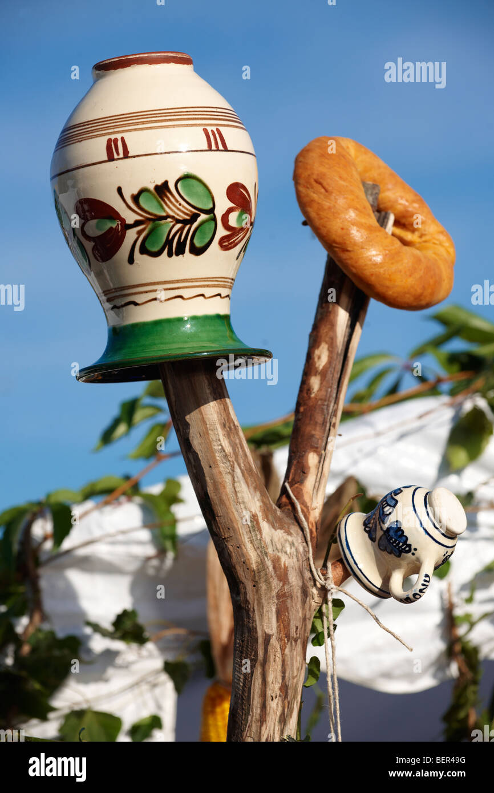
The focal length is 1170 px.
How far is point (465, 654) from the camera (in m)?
1.279
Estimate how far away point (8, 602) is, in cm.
131.4
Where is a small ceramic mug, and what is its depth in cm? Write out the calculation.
Pixel: (402, 540)
Edges: (351, 573), (459, 502)
Size in the image = sqrt((459 - 351)**2 + (573 - 502)**2) = 129 px
True size ~ 9.0 cm
Depth = focal length * true size / size in the image = 1170 * 9.0 / 129 = 81.6 cm
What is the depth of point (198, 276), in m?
0.783
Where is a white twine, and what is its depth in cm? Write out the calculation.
Pixel: (329, 591)
Edges: (284, 482), (339, 739)
Size in the image = sqrt((339 - 284)**2 + (739 - 482)**2) = 263 px
True size ~ 19.0 cm
Depth = focal length * true size / size in the image = 1170 * 19.0 / 263 = 84.5 cm
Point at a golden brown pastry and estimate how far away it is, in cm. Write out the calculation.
Pixel: (358, 227)
Edges: (304, 148), (439, 300)
Size in the image = sqrt((439 - 304)**2 + (300 - 148)**2) = 203 px
True size ~ 15.1 cm
Depth = focal length * true size / size in the image = 1170 * 15.1 / 203 = 87.0 cm
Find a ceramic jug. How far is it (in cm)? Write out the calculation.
Pixel: (158, 211)
Edges: (146, 55), (158, 376)
Size in the image = sqrt((158 - 146)**2 + (376 - 55)**2) = 321 px
True size ~ 21.2 cm
Depth = focal length * true size / size in the image = 1170 * 21.2 / 321 = 77.3 cm
